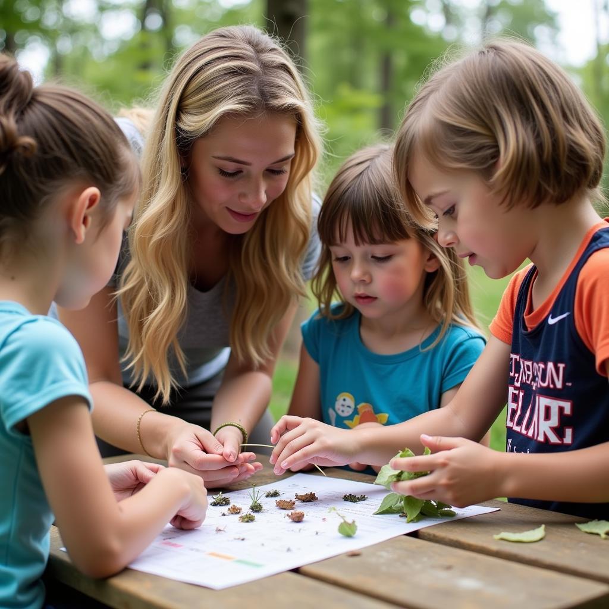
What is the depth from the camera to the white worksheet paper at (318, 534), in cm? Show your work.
Opposite edges: (132, 566), (497, 509)
Actual size parallel to the image plane ≈ 29.6 cm
Size in pixels = √((497 - 132)² + (566 - 509)²) = 369 px
Focal length ≈ 1090 px
Distance = focal length × actual size / size in pixels = 1090 × 29.6 / 369 = 87.4 cm
